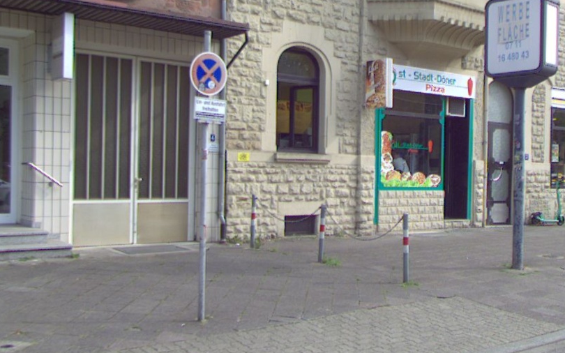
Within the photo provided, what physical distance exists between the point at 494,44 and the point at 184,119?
5332 millimetres

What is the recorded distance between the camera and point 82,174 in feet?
36.6

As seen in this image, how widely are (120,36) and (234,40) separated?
7.11 feet

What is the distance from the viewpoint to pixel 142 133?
11.8m

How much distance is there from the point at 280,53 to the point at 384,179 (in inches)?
138

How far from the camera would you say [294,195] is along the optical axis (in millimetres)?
13276

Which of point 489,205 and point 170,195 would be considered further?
point 489,205

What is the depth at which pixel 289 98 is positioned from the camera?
17598 mm

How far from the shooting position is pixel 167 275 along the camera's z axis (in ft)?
28.6

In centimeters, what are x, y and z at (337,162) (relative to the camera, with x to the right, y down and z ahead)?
(112, -26, 1394)

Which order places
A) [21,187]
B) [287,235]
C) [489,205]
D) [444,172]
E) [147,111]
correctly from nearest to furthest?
[21,187], [147,111], [287,235], [444,172], [489,205]

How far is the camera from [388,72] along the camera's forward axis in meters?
13.8

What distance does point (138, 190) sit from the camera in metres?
11.8

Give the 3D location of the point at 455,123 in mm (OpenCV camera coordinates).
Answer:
(4193, -1229, 16665)

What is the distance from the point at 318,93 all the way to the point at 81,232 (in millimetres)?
5482

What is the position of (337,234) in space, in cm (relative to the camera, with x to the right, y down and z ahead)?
(111, 112, 1375)

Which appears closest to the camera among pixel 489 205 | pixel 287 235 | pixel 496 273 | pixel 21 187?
pixel 496 273

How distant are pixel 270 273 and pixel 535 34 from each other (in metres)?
5.30

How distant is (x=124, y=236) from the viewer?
1163 centimetres

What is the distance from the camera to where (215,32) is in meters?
12.0

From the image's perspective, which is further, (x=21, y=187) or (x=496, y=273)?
(x=21, y=187)

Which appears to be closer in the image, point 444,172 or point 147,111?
point 147,111

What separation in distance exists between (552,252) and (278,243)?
4.85 meters
